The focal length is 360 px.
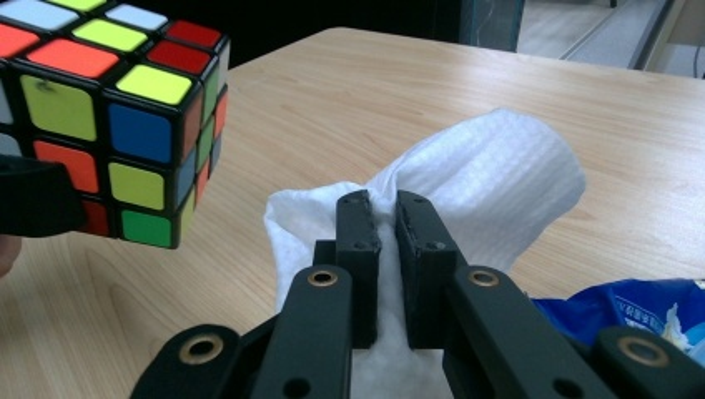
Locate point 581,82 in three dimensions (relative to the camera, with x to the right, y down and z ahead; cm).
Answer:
(23.2, -11.8, 36.2)

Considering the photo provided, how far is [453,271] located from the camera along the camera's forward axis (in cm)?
7.5

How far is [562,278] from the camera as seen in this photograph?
194mm

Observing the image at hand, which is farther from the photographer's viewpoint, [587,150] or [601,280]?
[587,150]

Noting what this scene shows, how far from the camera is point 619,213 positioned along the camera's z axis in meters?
0.225

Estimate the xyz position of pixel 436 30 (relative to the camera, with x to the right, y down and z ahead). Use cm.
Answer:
(30.7, -60.8, 129.8)

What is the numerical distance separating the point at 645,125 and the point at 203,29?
33.7 cm

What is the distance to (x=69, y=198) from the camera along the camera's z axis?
0.338ft

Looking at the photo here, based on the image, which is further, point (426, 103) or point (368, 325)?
point (426, 103)

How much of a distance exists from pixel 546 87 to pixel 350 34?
32.5 cm

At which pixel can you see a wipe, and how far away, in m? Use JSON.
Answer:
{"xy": [464, 188], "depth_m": 0.121}

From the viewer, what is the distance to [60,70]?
8.4 cm

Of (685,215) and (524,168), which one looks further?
(685,215)

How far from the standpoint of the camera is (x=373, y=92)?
39.8 centimetres

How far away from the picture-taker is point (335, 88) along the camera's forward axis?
417mm

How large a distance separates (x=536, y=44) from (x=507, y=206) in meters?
2.457

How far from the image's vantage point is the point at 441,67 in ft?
1.408

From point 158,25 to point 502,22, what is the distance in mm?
1863
